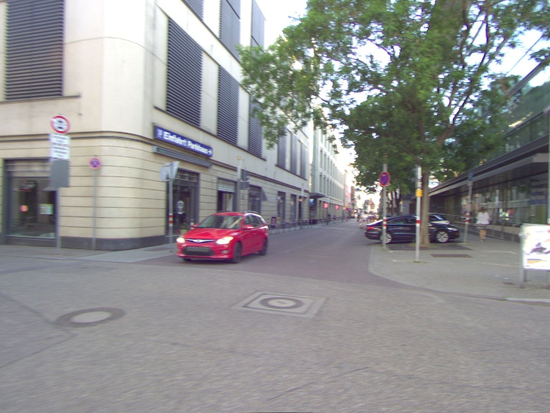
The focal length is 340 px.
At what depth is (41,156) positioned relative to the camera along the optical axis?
13.7 meters

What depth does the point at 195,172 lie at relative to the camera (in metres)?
17.9

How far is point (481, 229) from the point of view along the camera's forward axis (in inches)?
675

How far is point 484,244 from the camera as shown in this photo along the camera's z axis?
1375 centimetres

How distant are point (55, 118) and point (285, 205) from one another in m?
25.3

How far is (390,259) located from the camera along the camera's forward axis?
10489 mm

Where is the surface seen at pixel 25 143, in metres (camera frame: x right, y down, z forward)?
(-10.05, -2.45, 13.98)

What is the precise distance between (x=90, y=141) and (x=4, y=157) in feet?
15.0

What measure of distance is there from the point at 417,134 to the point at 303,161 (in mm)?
28530

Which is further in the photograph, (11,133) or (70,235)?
(11,133)

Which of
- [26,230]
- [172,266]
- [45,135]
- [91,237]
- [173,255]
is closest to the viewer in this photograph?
[172,266]

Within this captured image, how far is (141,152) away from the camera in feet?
44.9

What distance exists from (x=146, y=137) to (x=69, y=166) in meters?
3.00

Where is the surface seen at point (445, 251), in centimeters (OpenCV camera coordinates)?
(619, 156, 1208)

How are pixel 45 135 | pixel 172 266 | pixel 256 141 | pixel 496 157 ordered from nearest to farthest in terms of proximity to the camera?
pixel 172 266 < pixel 45 135 < pixel 496 157 < pixel 256 141

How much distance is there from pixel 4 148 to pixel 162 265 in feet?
35.0

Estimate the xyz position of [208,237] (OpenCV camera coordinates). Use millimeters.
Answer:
(-1823, 821, 9433)

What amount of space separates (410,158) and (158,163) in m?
10.4

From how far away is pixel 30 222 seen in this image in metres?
16.4

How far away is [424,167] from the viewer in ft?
49.2

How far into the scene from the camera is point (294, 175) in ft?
128

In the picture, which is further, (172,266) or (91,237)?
(91,237)

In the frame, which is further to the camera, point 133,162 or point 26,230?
point 26,230
